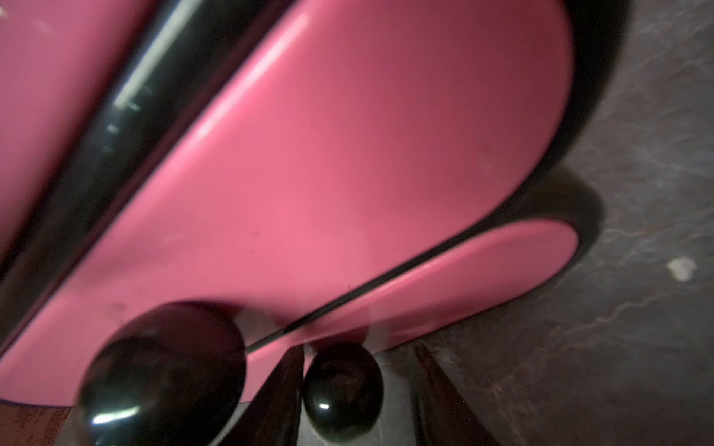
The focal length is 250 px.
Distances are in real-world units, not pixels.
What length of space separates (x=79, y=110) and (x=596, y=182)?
6.15 inches

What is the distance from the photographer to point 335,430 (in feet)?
0.27

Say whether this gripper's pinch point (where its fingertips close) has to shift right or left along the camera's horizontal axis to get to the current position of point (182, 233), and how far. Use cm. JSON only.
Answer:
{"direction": "left", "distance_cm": 3.2}

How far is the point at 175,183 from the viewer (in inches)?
1.62

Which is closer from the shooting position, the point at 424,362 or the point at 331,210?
the point at 331,210

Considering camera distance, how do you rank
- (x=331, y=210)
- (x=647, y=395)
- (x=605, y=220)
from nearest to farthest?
(x=331, y=210), (x=647, y=395), (x=605, y=220)

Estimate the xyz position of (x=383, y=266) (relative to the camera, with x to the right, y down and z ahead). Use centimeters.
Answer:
(0.8, 1.1, 6.1)

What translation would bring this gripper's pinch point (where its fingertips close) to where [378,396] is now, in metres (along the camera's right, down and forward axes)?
(0.009, 0.008, -0.007)

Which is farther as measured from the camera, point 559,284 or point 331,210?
point 559,284

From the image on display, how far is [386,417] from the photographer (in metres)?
0.11

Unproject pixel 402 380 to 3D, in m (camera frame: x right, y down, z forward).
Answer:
(0.023, 0.069, 0.115)

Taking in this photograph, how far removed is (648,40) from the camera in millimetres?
114

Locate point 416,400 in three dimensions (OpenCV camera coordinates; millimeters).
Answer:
(23, 59, 87)

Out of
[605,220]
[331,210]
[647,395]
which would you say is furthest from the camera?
[605,220]

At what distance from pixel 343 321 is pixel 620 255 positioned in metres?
0.10

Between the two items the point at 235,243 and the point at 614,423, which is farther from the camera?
the point at 614,423

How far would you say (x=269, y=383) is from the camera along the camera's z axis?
74mm

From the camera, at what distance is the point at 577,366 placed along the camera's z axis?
84 millimetres

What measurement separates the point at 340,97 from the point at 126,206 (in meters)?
0.04

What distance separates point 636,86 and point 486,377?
13.3 cm

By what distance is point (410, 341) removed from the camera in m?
0.12

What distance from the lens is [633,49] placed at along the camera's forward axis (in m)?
0.12

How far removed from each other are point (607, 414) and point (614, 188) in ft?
0.24

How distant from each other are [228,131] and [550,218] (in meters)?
0.07

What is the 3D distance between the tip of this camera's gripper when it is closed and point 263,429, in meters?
0.04

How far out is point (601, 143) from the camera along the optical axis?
0.11m

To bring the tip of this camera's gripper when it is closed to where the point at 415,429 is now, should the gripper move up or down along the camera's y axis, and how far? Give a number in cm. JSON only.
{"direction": "down", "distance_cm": 1.8}
